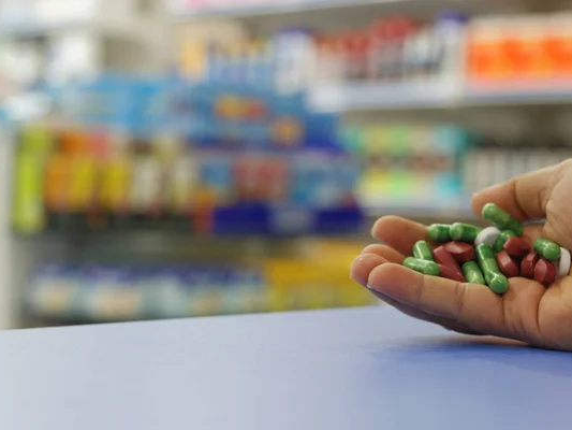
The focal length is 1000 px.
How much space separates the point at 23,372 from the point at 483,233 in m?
0.48

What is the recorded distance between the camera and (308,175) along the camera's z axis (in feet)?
10.5

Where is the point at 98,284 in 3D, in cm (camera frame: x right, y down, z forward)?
(-55, 20, 292)

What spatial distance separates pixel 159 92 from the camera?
3.10m

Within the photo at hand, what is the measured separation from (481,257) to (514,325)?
8 cm

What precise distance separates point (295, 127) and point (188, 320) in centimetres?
230

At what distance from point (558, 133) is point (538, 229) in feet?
11.6

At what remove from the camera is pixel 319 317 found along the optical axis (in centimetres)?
110

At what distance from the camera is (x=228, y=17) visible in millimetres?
4950

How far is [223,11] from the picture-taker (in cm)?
483

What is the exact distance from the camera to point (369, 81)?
14.6 feet

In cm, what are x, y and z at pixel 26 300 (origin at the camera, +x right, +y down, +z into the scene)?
(-80, 26, 306)

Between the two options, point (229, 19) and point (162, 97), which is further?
point (229, 19)

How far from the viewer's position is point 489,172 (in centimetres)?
412

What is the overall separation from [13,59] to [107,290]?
122 inches

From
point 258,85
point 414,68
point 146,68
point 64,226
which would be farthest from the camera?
point 146,68

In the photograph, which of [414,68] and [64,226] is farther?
[414,68]

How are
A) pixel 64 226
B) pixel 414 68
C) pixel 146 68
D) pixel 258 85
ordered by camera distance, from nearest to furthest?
pixel 64 226 → pixel 258 85 → pixel 414 68 → pixel 146 68

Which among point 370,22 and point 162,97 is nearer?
point 162,97

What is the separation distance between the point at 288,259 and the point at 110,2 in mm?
2374

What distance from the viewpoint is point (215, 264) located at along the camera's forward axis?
310 centimetres

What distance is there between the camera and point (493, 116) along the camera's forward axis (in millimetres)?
4652

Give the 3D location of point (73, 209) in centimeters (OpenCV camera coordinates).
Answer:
(-61, -2, 286)
